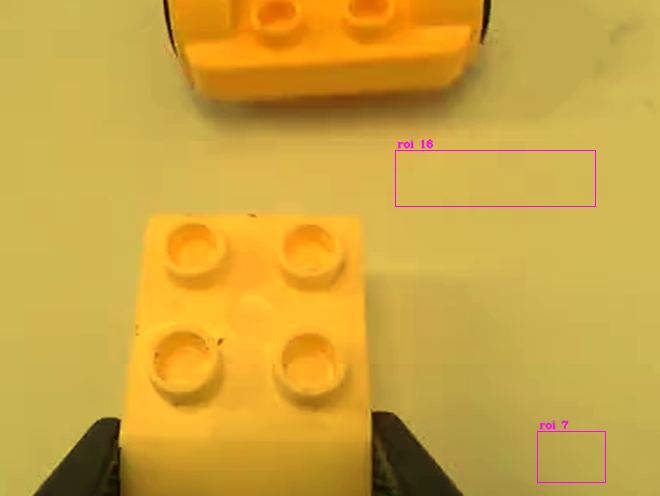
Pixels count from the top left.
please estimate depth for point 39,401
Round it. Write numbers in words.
eleven centimetres
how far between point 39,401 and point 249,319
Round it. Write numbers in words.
five centimetres
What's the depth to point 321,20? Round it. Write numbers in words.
twelve centimetres
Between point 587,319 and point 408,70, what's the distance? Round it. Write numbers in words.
five centimetres
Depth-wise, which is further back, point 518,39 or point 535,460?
point 518,39
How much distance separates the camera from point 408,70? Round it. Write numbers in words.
twelve centimetres
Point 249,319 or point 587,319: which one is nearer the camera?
point 249,319
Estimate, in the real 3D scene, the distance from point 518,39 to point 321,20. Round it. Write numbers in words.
five centimetres
